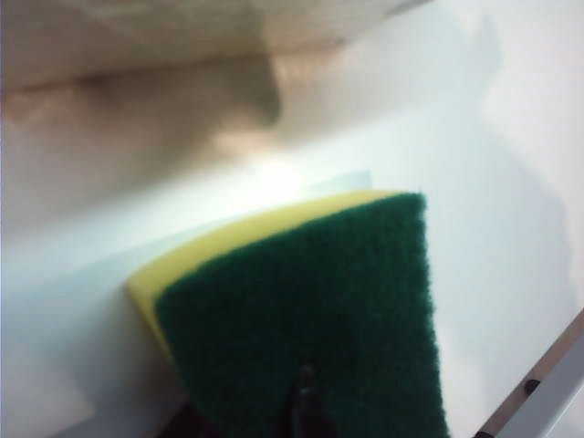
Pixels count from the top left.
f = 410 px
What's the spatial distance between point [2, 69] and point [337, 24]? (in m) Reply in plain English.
Going straight from point [2, 69] to point [337, 24] covers 0.068 m.
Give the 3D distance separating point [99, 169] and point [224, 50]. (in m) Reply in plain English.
distance from point [99, 169] to point [224, 50] is roughly 0.037 m
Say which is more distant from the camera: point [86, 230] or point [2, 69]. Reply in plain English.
Between point [86, 230] and point [2, 69], the object deeper in the scene is point [86, 230].
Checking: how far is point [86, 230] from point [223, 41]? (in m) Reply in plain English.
Taking depth into account, point [86, 230] and point [223, 41] are 0.048 m apart.
